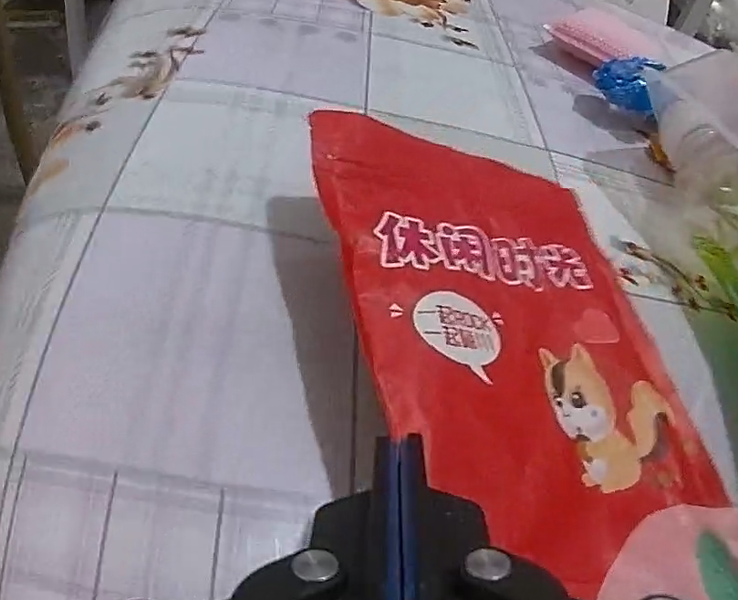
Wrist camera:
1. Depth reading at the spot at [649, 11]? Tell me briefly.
The spot at [649, 11] sits about 141.4cm away.
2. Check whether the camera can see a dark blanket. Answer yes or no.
no
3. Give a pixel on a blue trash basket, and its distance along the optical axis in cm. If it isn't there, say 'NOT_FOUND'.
NOT_FOUND
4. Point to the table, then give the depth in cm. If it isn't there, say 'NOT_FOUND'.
[170, 273], 19.5cm
